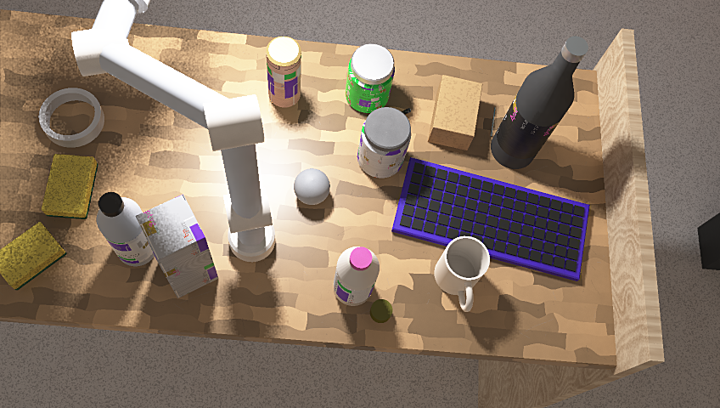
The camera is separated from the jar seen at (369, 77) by 114 centimeters.
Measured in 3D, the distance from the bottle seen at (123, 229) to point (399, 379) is 115 centimeters.
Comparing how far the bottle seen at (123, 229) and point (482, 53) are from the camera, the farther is point (482, 53).
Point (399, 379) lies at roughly 197 centimeters from the camera.
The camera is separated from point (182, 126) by 120 centimeters.
